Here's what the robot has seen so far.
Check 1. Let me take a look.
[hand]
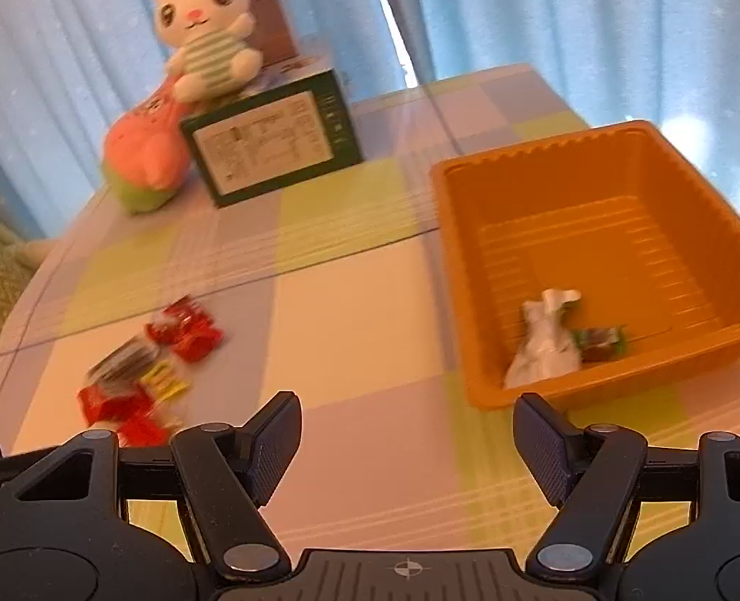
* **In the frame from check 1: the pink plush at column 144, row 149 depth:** 0.674 metres.
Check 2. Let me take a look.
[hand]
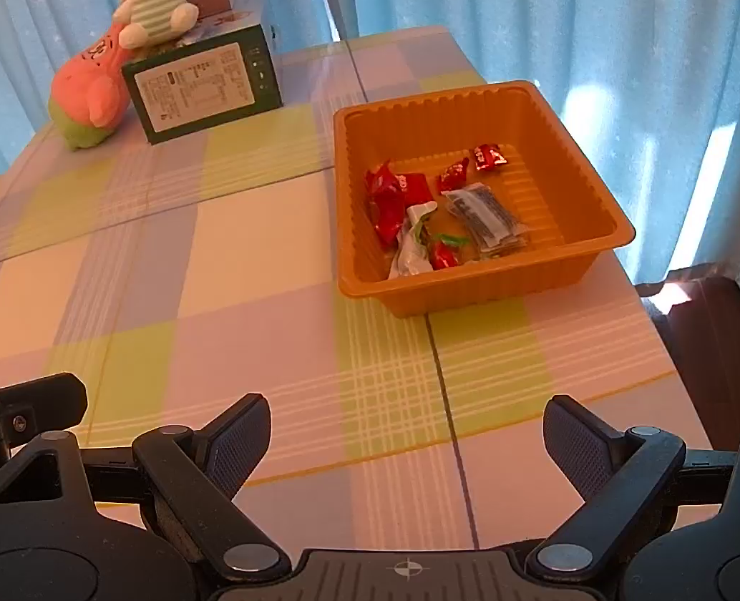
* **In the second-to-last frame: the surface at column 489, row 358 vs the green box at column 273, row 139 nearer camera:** The surface at column 489, row 358.
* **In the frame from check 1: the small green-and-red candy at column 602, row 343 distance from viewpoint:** 0.337 metres.
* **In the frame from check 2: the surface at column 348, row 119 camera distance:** 0.534 metres.
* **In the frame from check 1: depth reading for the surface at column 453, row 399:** 0.365 metres.
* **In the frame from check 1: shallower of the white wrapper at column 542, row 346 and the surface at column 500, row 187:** The white wrapper at column 542, row 346.
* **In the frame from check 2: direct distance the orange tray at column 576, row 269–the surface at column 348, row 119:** 0.284 metres.
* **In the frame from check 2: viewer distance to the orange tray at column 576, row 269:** 0.387 metres.
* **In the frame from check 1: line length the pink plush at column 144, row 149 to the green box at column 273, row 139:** 0.201 metres.
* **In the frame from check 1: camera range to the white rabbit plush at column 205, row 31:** 0.565 metres.
